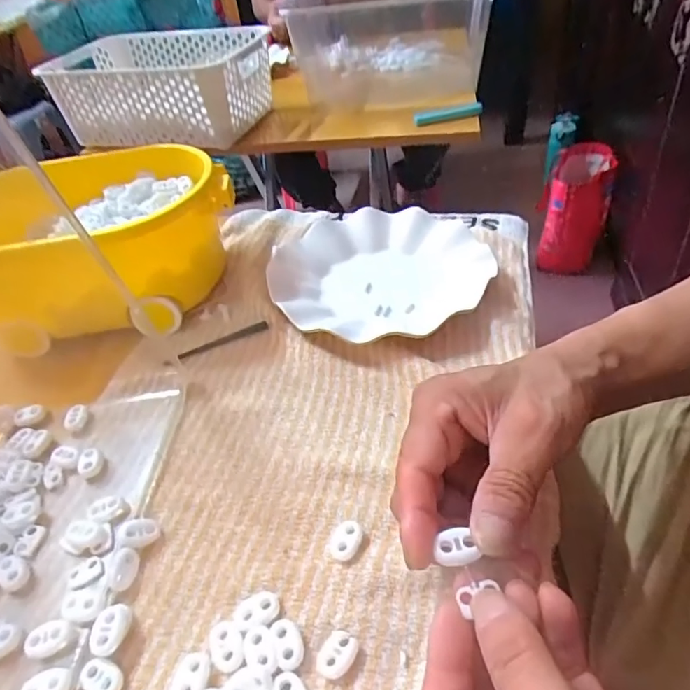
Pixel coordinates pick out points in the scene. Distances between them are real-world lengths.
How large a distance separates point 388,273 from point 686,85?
623mm

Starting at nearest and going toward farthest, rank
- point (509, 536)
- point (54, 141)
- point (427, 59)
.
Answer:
point (509, 536), point (427, 59), point (54, 141)

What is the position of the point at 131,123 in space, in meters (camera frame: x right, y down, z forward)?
(-0.303, -0.315, 0.755)

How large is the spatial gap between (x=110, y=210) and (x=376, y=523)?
0.341 meters

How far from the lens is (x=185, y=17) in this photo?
1.366 metres

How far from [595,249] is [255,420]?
1.160 meters

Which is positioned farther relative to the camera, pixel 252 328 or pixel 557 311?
pixel 557 311

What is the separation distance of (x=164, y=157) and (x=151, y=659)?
40.5 centimetres

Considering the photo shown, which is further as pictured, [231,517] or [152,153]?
[152,153]

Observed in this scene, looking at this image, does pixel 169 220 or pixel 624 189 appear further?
pixel 624 189

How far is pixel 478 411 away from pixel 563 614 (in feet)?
0.292

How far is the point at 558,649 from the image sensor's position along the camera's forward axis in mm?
208

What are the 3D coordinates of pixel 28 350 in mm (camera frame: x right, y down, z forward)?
(-263, 5, 441)

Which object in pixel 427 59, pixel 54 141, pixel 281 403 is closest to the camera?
pixel 281 403

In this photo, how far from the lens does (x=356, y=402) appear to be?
14.49 inches

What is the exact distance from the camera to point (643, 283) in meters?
0.972

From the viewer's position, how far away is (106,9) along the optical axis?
1.326m

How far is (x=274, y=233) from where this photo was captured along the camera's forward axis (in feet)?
1.788

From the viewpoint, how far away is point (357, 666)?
0.249m

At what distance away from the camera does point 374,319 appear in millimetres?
428

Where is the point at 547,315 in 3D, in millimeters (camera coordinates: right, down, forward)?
(495, -73, 1297)

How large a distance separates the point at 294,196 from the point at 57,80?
70.4 centimetres

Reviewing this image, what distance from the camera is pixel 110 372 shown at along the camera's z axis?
46.2 cm
